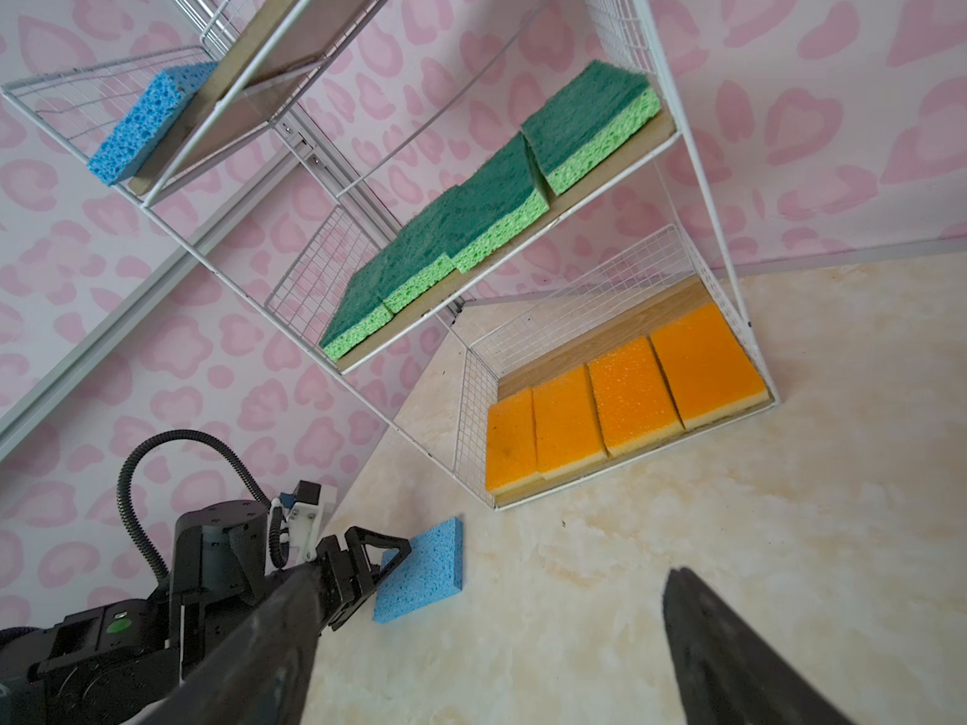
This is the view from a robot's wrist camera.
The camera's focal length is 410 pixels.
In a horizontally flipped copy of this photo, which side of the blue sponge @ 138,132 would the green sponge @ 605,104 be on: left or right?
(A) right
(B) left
B
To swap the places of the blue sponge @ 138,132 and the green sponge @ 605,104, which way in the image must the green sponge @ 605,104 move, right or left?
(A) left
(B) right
A
